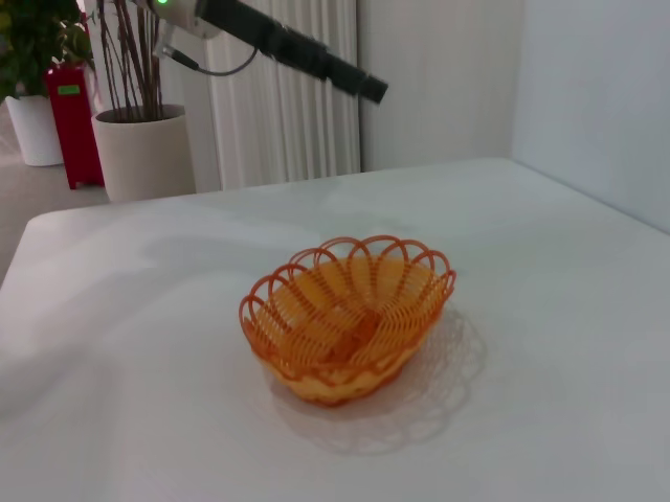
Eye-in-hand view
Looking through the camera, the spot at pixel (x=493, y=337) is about 44.1 cm away.
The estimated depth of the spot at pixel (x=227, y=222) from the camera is 66.8 cm.
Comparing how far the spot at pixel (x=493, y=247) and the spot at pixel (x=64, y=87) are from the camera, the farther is the spot at pixel (x=64, y=87).
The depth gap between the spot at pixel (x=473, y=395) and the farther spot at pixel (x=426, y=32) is 77.2 cm.
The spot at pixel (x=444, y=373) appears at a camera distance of 40.4 cm.
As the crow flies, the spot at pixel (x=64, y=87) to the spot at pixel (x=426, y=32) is 218.4 cm.
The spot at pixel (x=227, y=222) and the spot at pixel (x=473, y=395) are 36.7 cm apart.
